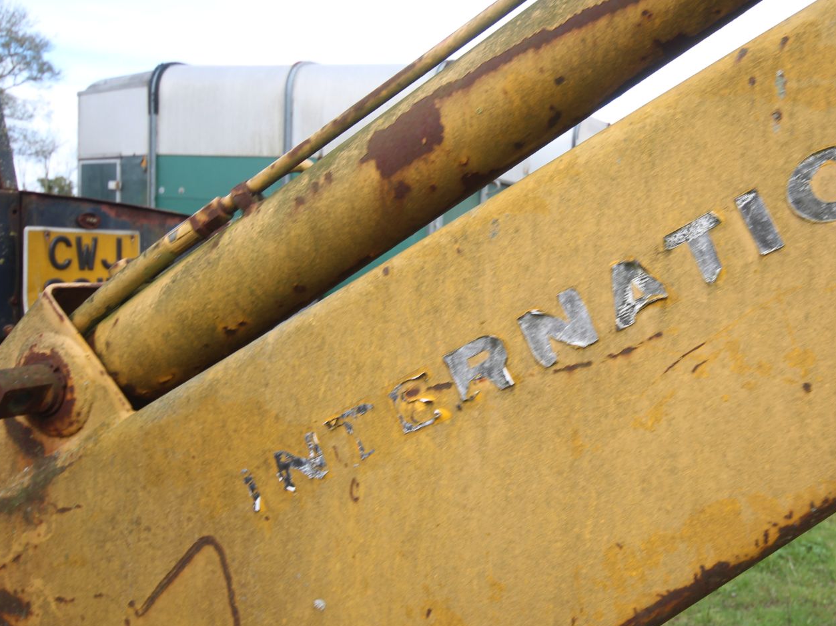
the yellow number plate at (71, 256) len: 0.9 feet
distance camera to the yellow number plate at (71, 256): 8.9 feet
